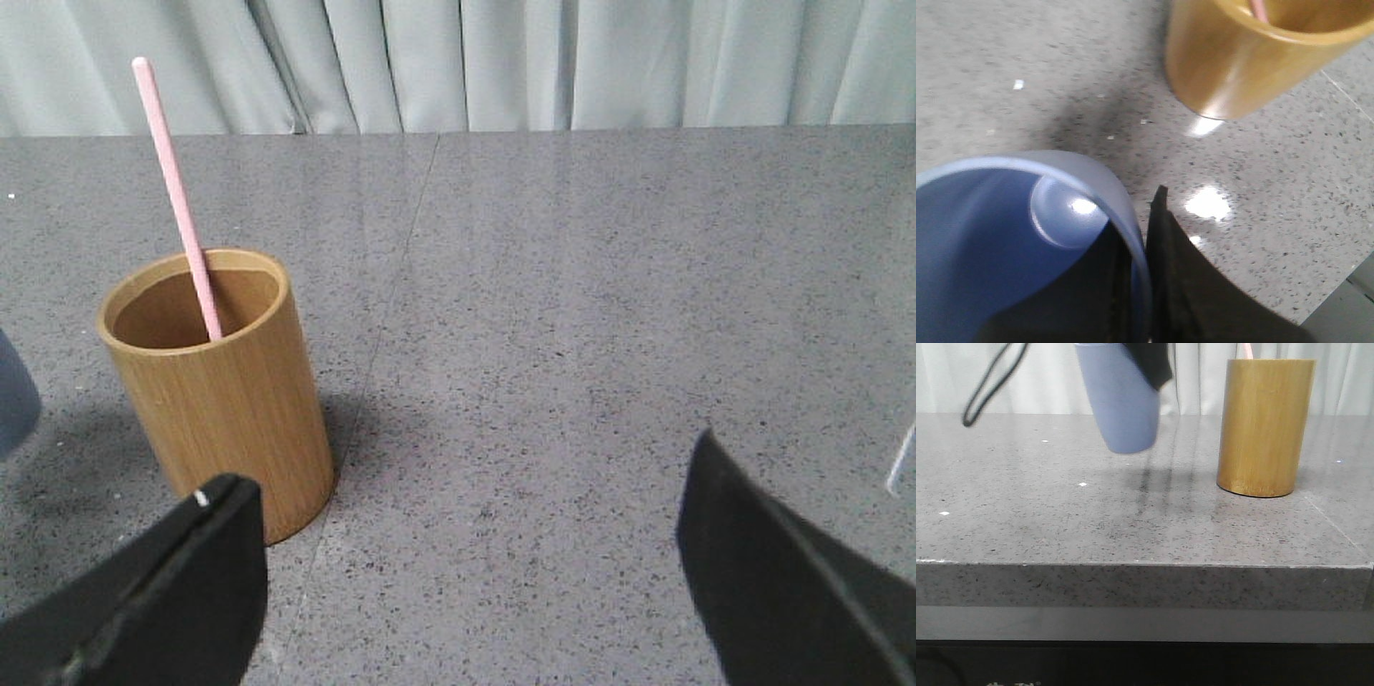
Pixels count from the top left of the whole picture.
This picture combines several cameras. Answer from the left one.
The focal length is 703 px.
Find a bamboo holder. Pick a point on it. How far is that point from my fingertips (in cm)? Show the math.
Where the fingertips would meet: at (471, 519), depth ≈ 11.7 cm
Bamboo holder: at (220, 393), depth ≈ 29.7 cm
Ahead = object depth − fingertip depth = 29.7 − 11.7 = 18.0 cm
Right of the fingertips ≈ -10.1 cm
Down from the fingertips ≈ -0.4 cm
Total distance = √(ahead² + right² + down²) = √(18.0² + (-10.1)² + (-0.4)²) = 20.6 cm
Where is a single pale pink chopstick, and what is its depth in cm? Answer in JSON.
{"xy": [181, 202], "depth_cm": 32.6}
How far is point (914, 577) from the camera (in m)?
0.325
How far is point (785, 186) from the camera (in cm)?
61.9
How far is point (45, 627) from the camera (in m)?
0.072
